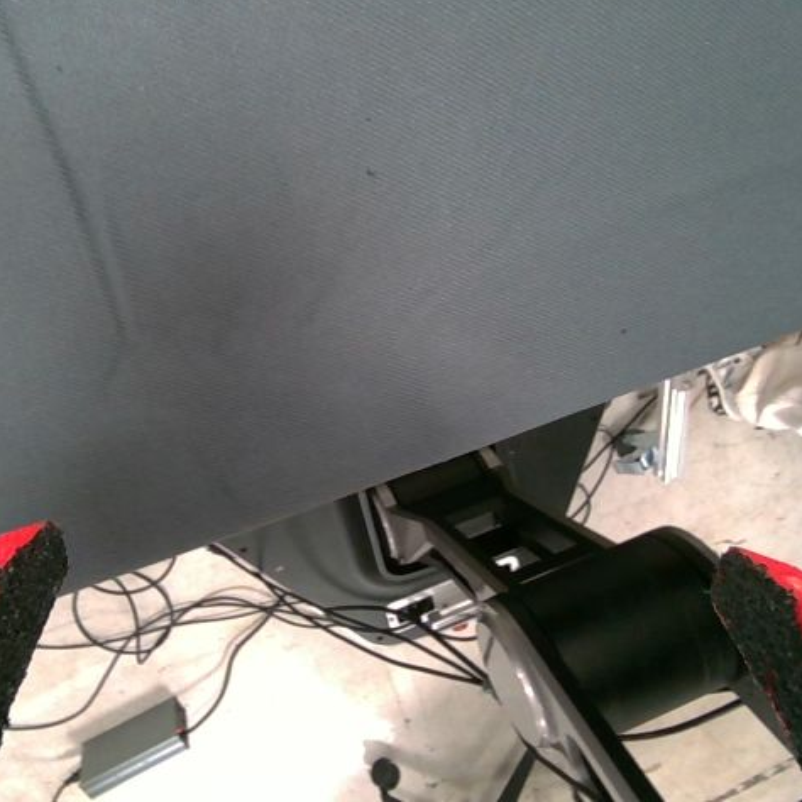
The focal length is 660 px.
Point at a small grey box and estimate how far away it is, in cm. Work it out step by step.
Pixel: (122, 752)
Opposite edges: (80, 774), (185, 720)
Span in pixels = √((185 - 80)² + (774 - 720)²) = 118 px
True span ≈ 20.8 cm
Distance from the camera = focal length · true span / span in pixels = 660 · 20.8 / 118 = 116.3 cm
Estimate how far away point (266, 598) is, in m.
1.208
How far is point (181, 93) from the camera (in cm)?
14.5
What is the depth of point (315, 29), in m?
0.147
